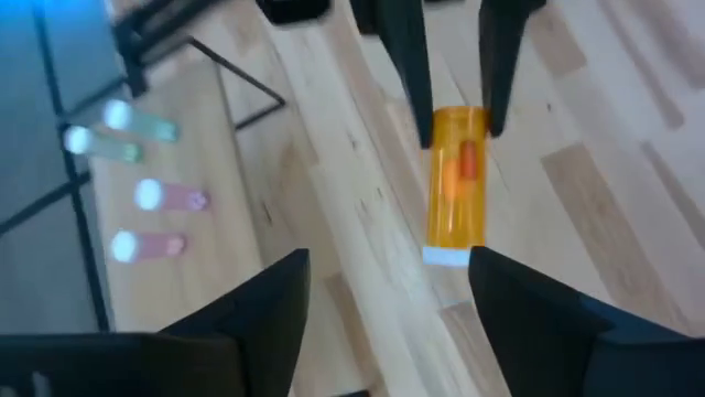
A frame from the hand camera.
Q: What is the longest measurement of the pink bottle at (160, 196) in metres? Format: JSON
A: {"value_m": 0.066}
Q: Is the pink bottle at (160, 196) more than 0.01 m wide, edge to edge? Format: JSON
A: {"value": true}
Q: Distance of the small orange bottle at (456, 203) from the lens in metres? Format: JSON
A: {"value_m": 0.134}
